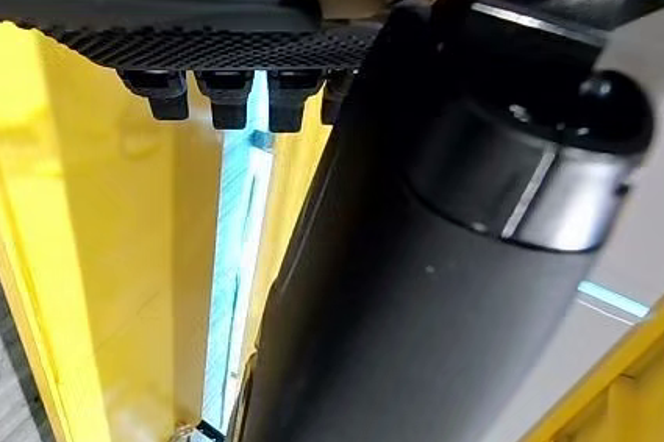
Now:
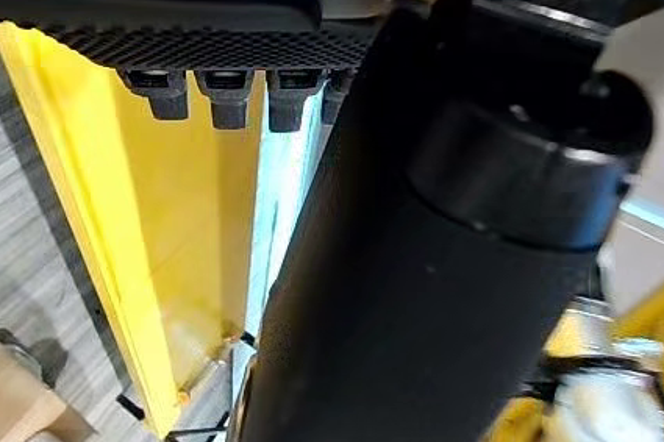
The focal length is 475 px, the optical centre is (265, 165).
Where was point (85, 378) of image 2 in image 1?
out of view
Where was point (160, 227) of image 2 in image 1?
[106, 301]
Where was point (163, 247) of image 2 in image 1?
[109, 323]
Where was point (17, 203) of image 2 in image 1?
out of view
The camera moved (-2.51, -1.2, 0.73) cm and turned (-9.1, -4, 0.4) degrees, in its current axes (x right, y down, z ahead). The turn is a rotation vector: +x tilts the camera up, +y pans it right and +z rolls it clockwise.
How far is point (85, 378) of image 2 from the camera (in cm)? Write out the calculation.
Match in image 1: out of view, so can't triangulate
Estimated depth ≈ 127.5 cm
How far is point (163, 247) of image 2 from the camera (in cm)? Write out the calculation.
Match in image 1: (109, 323)
Lens distortion: small
Without the rotation = (109, 323) rotated by (9.1, 4, -0.4) degrees = (151, 241)
Parallax in x = 151 - 163 = -12 px
Pixels from centre = 151 - 265 = -114 px
Depth = (focal length × move right - pixels from centre × move ahead) / parallax = (475 × (-2.51) - (-114) × 0.73) / (-12) = (-1192.25 - (-83.22)) / (-12) = -1109.03 / (-12) = 92.4 cm
